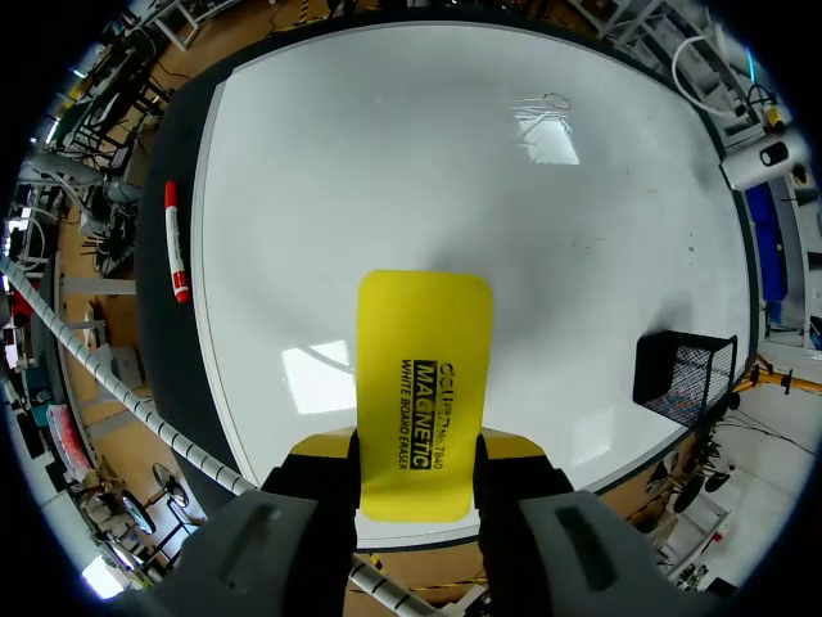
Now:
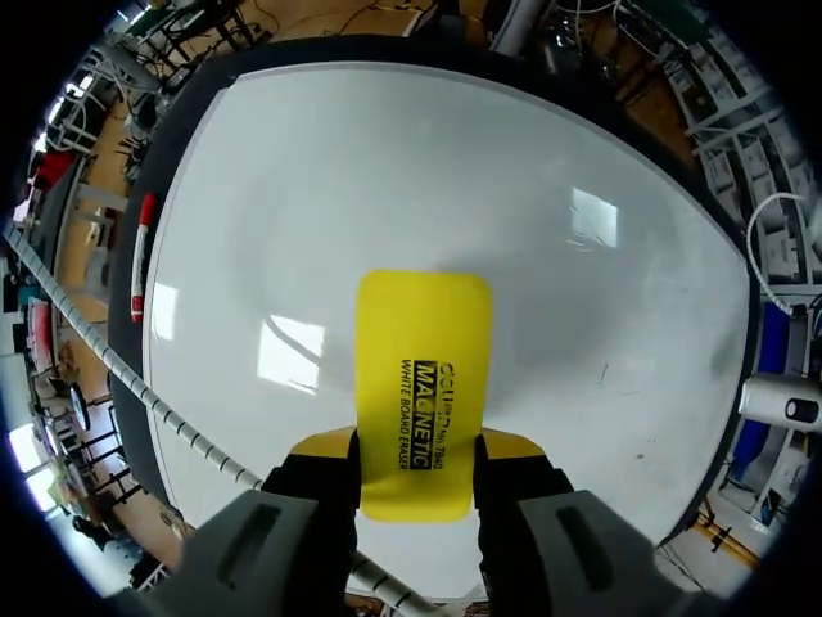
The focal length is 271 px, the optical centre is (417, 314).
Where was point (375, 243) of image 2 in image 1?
[435, 116]
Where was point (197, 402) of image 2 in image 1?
[289, 335]
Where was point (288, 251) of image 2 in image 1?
[363, 140]
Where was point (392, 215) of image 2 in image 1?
[437, 99]
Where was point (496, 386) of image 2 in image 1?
[567, 189]
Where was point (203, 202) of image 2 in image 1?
[248, 147]
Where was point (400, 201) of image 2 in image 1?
[437, 91]
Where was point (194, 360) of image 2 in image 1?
[277, 283]
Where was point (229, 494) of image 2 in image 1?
hidden
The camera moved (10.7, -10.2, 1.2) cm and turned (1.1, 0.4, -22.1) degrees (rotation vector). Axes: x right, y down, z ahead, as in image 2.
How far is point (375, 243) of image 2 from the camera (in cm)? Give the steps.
Same point in image 1: (435, 116)
Lens distortion: too large to triangulate
Estimated depth ≈ 18.2 cm
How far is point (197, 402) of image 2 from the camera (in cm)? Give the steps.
Same point in image 1: (289, 335)
Lens distortion: too large to triangulate
Estimated depth ≈ 18.1 cm
